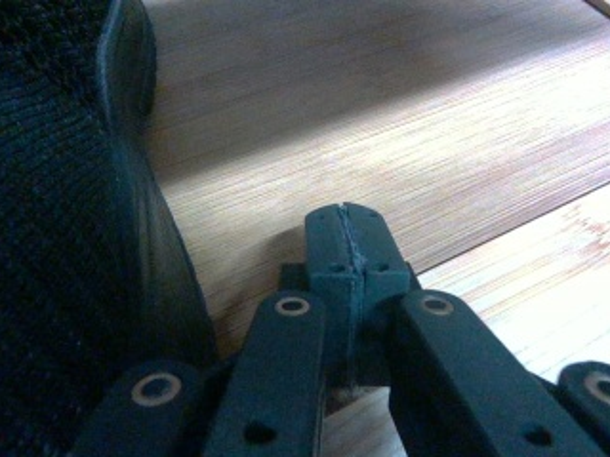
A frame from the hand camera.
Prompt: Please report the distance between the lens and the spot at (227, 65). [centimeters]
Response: Approx. 15.7cm.

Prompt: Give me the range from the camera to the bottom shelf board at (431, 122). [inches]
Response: Approx. 5.6in.

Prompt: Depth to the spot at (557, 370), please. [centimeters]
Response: Approx. 10.3cm.

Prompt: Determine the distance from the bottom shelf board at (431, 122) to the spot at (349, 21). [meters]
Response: Approx. 0.061m.

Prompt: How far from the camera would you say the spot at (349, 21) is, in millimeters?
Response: Approx. 170mm.

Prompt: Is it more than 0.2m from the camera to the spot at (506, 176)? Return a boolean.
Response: False

